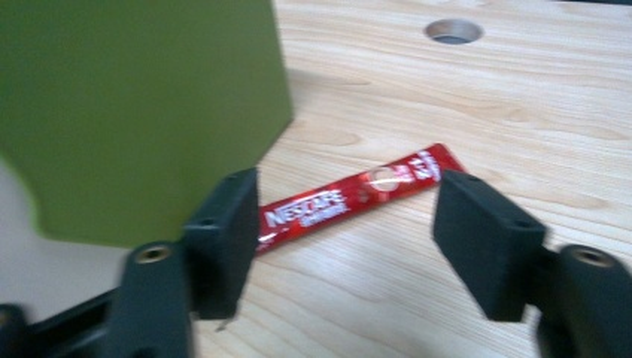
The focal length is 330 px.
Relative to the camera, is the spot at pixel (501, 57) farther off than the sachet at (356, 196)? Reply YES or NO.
YES
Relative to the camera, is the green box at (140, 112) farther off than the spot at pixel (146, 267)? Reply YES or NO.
YES
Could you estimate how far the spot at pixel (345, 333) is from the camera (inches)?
5.4 inches
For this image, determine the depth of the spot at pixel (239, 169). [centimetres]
19.0 centimetres
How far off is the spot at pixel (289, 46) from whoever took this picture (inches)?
12.2 inches
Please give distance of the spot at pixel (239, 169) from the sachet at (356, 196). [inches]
2.8 inches
